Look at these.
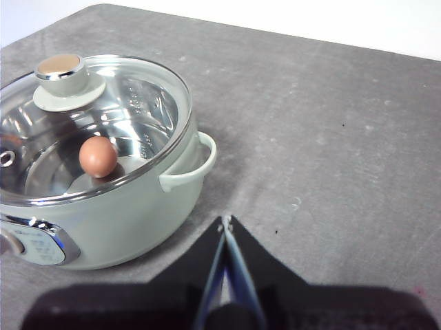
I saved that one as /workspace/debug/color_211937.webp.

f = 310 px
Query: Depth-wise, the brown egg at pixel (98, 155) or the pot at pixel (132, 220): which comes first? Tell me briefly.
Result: Should be the pot.
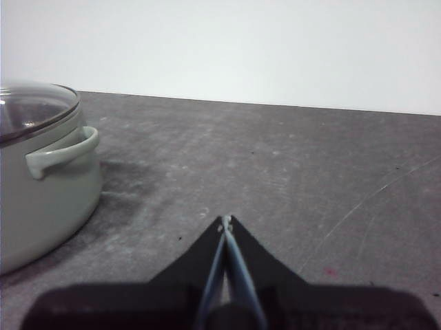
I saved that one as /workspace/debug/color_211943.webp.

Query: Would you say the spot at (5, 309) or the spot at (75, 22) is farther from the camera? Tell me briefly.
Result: The spot at (75, 22), I'd say.
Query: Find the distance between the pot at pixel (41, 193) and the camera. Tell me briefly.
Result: 283 mm.
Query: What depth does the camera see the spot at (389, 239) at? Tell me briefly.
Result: Maybe 336 mm.
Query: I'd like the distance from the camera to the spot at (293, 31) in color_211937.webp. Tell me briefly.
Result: I'd estimate 742 mm.
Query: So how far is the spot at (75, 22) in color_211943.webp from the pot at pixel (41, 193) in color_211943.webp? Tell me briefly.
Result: 722 mm
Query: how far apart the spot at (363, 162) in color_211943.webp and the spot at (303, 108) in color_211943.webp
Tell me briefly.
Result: Close to 288 mm.
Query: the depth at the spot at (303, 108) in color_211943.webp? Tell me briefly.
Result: Roughly 745 mm.
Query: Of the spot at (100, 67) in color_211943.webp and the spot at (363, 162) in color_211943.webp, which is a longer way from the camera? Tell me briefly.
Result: The spot at (100, 67) in color_211943.webp is more distant.
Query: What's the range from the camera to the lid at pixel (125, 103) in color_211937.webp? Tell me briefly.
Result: That's 411 mm.
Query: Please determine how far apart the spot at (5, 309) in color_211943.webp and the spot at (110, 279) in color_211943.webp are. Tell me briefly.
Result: It comes to 87 mm.
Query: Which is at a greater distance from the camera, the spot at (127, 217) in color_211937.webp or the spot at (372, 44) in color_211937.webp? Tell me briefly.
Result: The spot at (372, 44) in color_211937.webp is further away.
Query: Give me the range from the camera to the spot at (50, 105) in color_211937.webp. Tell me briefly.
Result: 294 mm, roughly.
